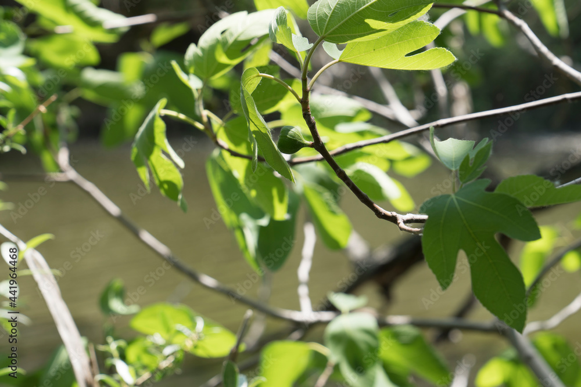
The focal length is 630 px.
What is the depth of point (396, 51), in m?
0.440
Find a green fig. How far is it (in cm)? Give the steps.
Position in the image: (291, 140)
Edge pixels: (278, 138), (312, 144)
Size in pixels = sqrt((312 - 278)^2 + (144 - 138)^2) = 35 px
Real size: about 2.4 cm
Distance from the camera = focal length * real size / size in pixels = 630 * 2.4 / 35 = 43.2 cm
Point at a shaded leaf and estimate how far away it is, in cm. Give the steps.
Position in the image: (400, 49)
Edge pixels: (341, 53), (447, 50)
Size in pixels = sqrt((447 - 341)^2 + (53 - 50)^2) = 106 px
Real size: about 7.4 cm
Distance from the camera = focal length * real size / size in pixels = 630 * 7.4 / 106 = 44.0 cm
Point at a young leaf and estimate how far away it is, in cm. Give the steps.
Position in the image: (480, 245)
Edge pixels: (453, 195), (522, 329)
Size in pixels = sqrt((522 - 453)^2 + (329 - 195)^2) = 151 px
Real size: about 11.1 cm
Distance from the camera = focal length * real size / size in pixels = 630 * 11.1 / 151 = 46.3 cm
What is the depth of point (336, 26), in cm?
43.0
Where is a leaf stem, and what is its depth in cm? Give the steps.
Position in the image: (308, 60)
Edge pixels: (302, 87), (319, 37)
Size in pixels = sqrt((319 - 302)^2 + (87 - 37)^2) = 53 px
Real size: about 3.7 cm
Distance from the camera = focal length * real size / size in pixels = 630 * 3.7 / 53 = 44.0 cm
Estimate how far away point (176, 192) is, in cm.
55.9
